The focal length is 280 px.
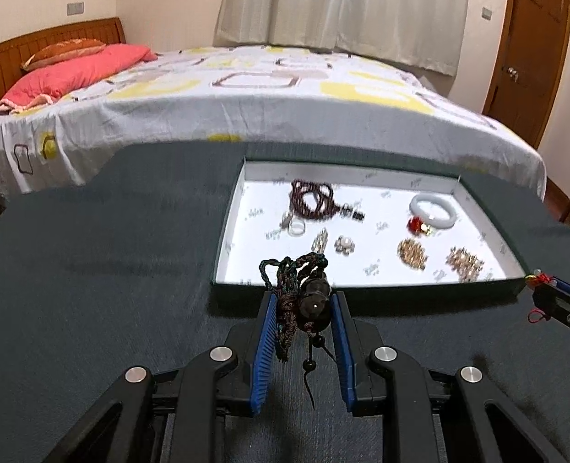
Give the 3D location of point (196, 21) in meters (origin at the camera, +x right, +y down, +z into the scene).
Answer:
(-0.647, -1.447, 1.491)

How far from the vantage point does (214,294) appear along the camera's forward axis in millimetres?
215

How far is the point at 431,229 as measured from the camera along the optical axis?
32.0 centimetres

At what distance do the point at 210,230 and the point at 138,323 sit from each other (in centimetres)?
12.8

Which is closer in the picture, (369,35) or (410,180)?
(410,180)

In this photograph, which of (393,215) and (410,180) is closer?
(393,215)

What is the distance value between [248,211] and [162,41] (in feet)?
6.65

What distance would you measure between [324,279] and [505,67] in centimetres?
243.9

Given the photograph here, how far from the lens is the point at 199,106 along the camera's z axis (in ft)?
1.76

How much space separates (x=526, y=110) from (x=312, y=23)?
74.47 inches

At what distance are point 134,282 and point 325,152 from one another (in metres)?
0.39

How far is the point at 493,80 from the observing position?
1499 mm

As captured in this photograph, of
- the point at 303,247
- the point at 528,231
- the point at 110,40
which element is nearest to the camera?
the point at 303,247

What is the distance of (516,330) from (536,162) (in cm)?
58.9

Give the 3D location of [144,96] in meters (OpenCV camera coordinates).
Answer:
(-0.332, -0.311, 0.547)

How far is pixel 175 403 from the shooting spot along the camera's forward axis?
0.210ft

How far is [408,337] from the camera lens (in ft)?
0.69

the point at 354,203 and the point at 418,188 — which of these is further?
the point at 418,188

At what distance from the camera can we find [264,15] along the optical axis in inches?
56.14

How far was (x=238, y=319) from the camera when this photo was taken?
0.22 metres

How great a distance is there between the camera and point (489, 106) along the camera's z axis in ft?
5.35

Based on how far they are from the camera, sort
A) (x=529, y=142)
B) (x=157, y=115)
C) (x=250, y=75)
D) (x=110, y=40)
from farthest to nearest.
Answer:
(x=529, y=142) → (x=110, y=40) → (x=250, y=75) → (x=157, y=115)

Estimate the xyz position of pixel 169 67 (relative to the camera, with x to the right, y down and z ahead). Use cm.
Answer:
(-49.3, -67.7, 95.8)
